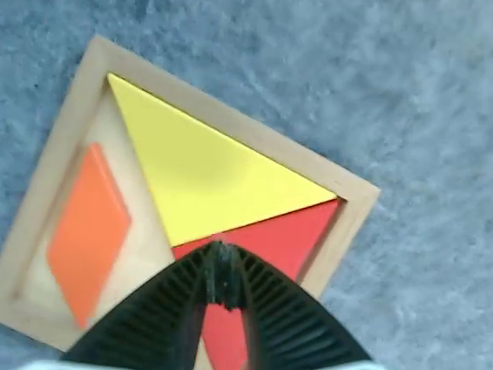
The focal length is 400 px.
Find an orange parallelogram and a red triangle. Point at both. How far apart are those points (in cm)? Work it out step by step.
Orange parallelogram: pixel (90, 231), depth: about 16.7 cm
Red triangle: pixel (284, 240), depth: about 17.0 cm
Offset in the image plane: about 8.2 cm
Depth offset = 17.0 - 16.7 = 0.3 cm
Straight-line distance = sqrt(offset in the image plane^2 + depth offset^2) = sqrt(8.2^2 + 0.3^2) = 8.2 cm
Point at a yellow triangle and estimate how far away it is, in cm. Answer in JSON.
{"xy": [205, 174], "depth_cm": 16.3}
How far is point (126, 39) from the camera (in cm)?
15.8
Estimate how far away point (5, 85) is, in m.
0.158
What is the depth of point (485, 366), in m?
0.189
